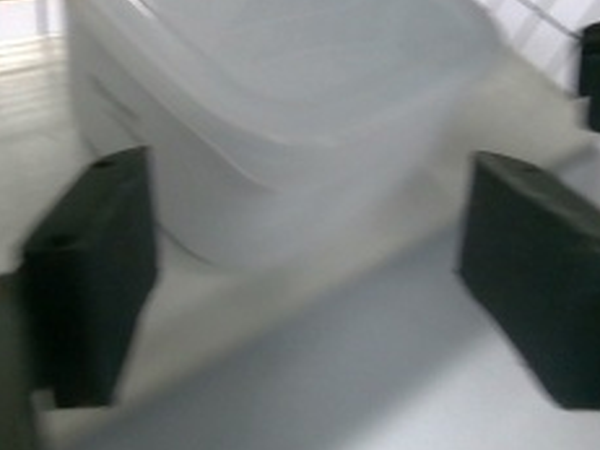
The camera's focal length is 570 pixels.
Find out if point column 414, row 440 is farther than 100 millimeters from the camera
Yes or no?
Yes
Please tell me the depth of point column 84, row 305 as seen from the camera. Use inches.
3.0 inches
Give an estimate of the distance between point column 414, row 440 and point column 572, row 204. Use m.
0.118 meters
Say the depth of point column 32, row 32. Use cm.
24.0 centimeters
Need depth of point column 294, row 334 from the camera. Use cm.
18.9 centimeters
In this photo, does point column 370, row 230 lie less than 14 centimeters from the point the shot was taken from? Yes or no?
No
